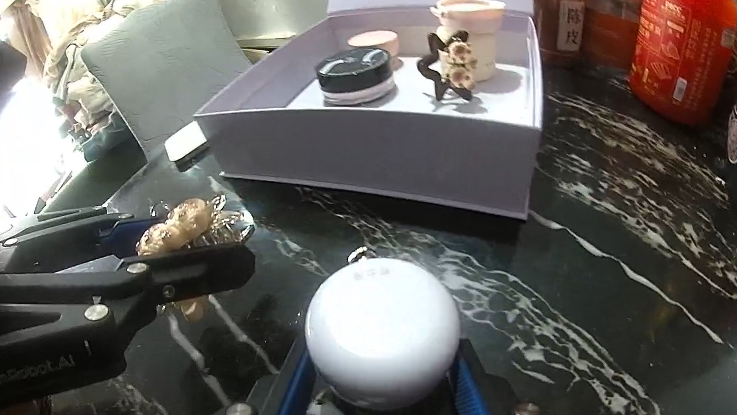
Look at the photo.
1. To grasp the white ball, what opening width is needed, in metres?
approximately 0.047m
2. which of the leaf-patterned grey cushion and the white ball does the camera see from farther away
the leaf-patterned grey cushion
